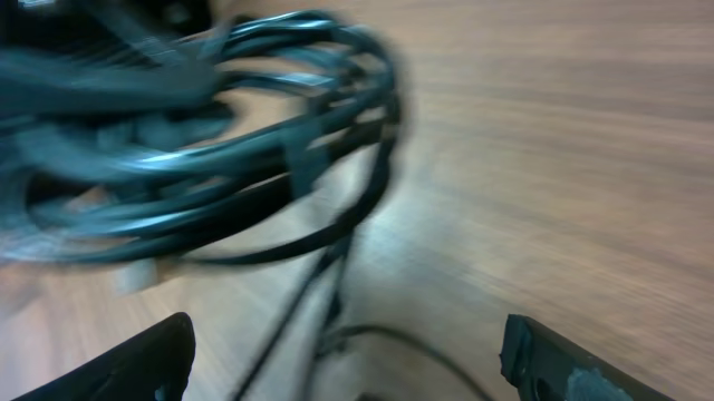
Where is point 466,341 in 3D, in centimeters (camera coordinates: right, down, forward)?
(6.1, 7.7, 19.5)

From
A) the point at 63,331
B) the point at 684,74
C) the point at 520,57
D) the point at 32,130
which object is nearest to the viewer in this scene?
the point at 32,130

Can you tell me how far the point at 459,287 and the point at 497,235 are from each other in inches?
1.63

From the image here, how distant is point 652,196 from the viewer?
0.20 meters

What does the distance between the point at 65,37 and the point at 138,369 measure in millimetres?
99

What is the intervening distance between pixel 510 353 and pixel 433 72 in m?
0.30

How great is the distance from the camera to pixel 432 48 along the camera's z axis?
1.216ft

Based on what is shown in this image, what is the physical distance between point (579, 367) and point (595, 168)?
198 mm

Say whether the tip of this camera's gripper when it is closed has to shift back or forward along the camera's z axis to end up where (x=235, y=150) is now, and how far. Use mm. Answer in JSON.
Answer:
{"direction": "back", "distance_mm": 22}

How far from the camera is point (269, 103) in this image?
436 millimetres

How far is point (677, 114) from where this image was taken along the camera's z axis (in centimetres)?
22.4

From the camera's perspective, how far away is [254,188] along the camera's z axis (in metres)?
0.07

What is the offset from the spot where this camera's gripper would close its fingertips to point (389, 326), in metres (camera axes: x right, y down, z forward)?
(0.022, 0.042, 0.122)

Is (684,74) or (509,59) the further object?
(509,59)

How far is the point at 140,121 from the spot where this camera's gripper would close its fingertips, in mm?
80

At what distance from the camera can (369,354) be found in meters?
0.21

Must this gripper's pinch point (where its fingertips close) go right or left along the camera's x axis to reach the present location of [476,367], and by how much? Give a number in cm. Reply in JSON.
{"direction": "right", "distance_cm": 6.4}

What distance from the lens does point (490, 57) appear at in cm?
32.6

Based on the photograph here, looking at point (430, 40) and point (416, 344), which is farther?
point (430, 40)

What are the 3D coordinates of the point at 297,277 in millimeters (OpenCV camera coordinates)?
(-41, 57, 266)

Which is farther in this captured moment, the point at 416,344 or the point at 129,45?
the point at 416,344

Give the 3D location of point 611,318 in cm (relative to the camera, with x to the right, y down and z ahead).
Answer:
(12.7, 5.8, 17.5)

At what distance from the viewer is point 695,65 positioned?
0.784 ft

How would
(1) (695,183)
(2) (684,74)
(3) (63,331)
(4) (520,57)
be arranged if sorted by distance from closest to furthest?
(1) (695,183), (2) (684,74), (4) (520,57), (3) (63,331)

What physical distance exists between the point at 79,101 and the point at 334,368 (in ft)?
0.61

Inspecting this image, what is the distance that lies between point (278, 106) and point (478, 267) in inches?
11.91

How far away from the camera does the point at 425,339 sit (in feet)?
0.67
